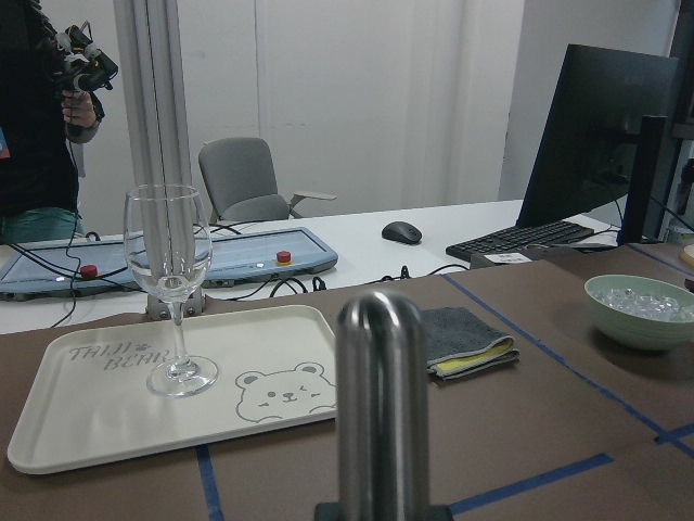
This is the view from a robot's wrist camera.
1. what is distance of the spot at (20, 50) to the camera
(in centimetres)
Approximately 100.1 cm.
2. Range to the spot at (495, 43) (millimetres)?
Roughly 2218 mm.
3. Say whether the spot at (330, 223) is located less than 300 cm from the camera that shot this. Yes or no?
Yes
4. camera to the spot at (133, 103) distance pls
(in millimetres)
Roughly 538 mm from the viewpoint.
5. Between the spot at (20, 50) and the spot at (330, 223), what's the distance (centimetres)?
Close to 78.6 cm.
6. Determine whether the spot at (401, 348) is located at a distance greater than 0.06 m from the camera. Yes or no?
Yes
